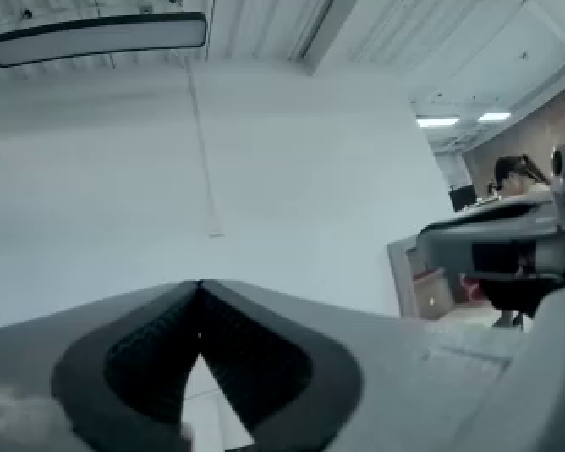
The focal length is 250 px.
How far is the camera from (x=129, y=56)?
1239mm

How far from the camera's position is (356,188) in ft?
5.875

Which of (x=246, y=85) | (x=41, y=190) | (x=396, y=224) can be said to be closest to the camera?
(x=41, y=190)

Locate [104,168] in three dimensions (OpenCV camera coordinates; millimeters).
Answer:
(-997, -286, 1183)

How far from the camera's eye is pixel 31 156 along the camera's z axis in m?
0.996

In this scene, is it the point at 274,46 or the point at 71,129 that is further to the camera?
the point at 274,46

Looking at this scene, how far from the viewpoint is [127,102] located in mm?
1275

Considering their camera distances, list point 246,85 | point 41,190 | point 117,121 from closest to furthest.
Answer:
1. point 41,190
2. point 117,121
3. point 246,85

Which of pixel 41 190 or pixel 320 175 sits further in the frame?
pixel 320 175

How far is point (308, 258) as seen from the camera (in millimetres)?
1583

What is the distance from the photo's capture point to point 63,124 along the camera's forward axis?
3.584ft

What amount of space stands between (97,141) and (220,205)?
0.857 metres

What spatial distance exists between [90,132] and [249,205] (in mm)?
1084

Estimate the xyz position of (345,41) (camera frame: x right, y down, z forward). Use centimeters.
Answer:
(54.5, -124.9, 158.4)

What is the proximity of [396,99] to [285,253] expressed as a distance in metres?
1.734

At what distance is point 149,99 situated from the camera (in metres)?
1.336

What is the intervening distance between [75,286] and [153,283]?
1.382ft

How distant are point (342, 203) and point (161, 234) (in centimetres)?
112.7

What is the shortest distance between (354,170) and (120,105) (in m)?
1.642

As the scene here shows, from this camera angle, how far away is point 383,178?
1901mm

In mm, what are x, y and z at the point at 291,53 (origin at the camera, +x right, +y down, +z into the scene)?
(156, -1312, 1750)

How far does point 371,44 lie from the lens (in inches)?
74.99

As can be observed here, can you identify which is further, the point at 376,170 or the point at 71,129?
the point at 376,170
